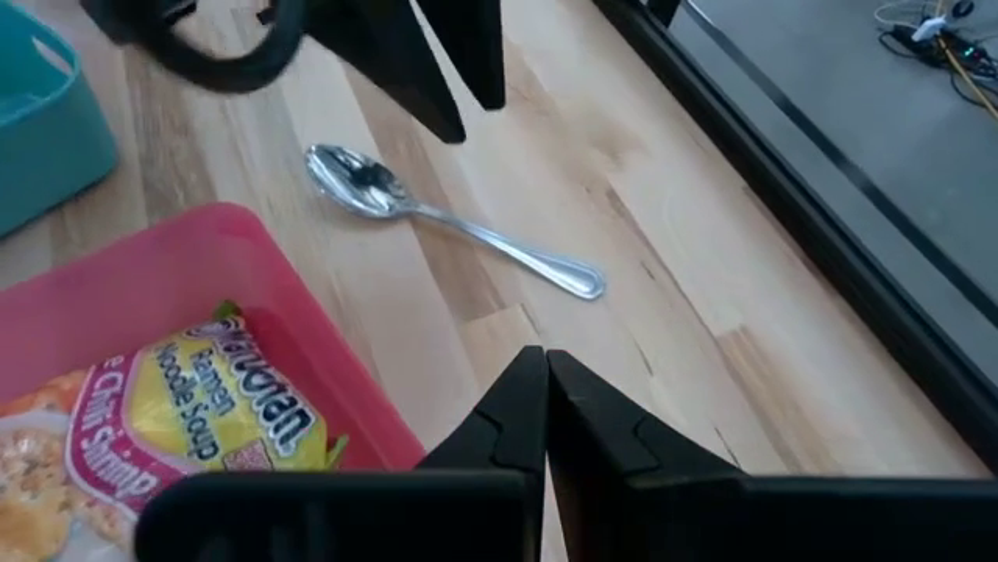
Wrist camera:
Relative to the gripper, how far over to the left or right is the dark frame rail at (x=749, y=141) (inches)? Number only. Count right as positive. 6.3
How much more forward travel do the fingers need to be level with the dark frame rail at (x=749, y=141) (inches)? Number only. 10.3
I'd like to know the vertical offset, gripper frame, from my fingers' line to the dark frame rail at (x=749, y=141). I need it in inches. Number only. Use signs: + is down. -1.0
